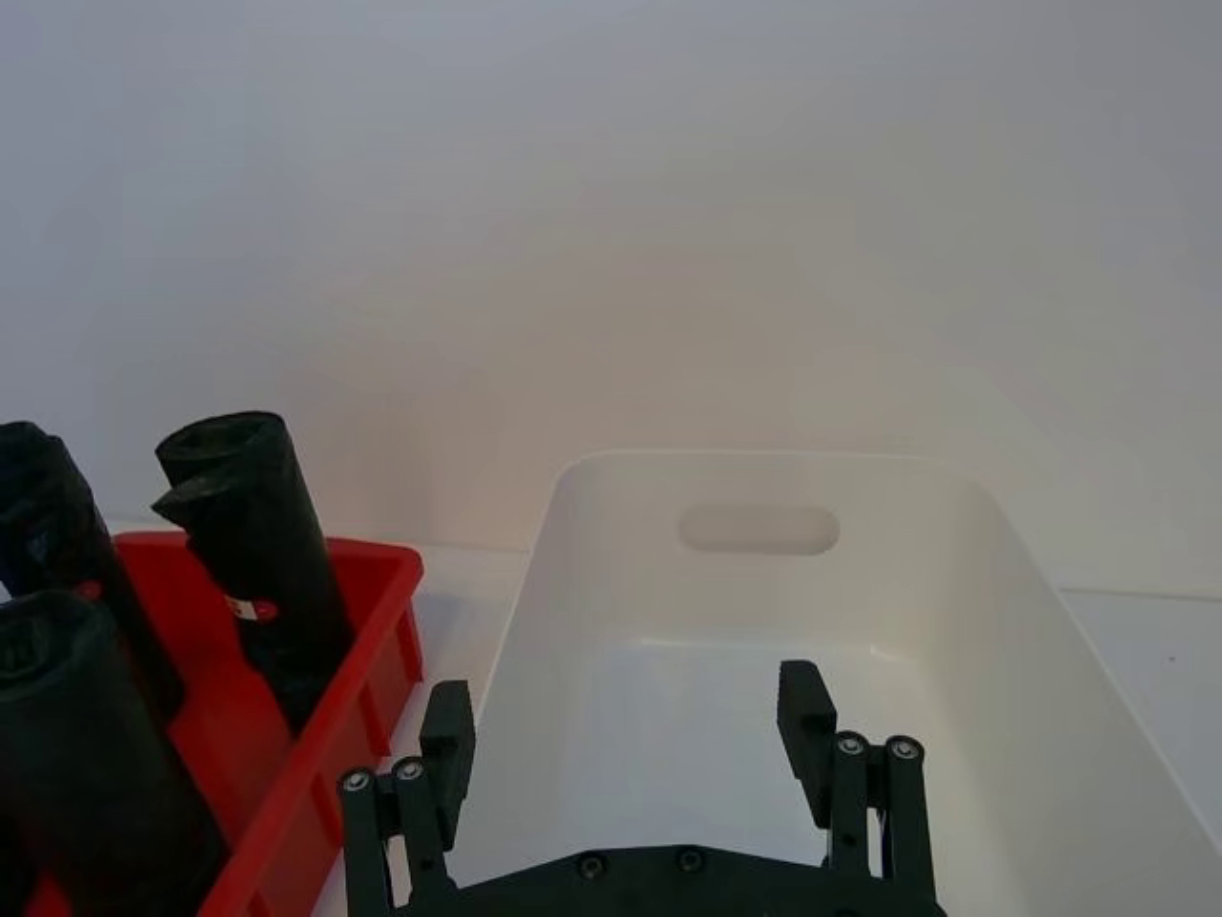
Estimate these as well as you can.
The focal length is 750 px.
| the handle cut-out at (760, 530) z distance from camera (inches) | 14.6 |
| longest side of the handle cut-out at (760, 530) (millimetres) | 77 |
